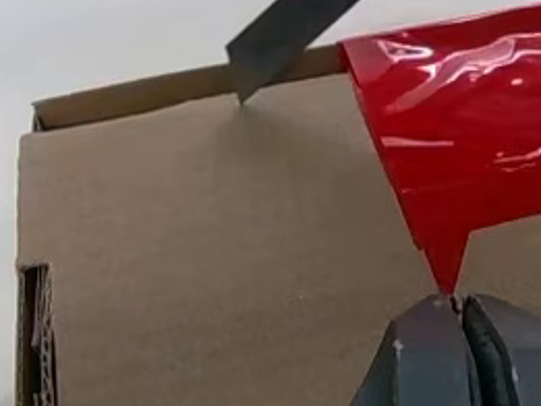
From where the picture was taken, the red tape at (515, 127) is about 13 centimetres away.
Looking through the camera, pixel (531, 301) is about 10 centimetres away.
From where the picture was taken, pixel (88, 216) is about 13 centimetres away.
The straight-line distance between the red tape at (515, 127) and pixel (98, 168) is 6 centimetres.
Of pixel (98, 168) and pixel (106, 340), the one in front from the camera's view is pixel (106, 340).
The camera is separated from pixel (311, 270) by 11 centimetres.
In camera coordinates, pixel (374, 69) has a depth of 14 centimetres.
The 3D distance between pixel (523, 61) and pixel (106, 340) comes to 8 centimetres.
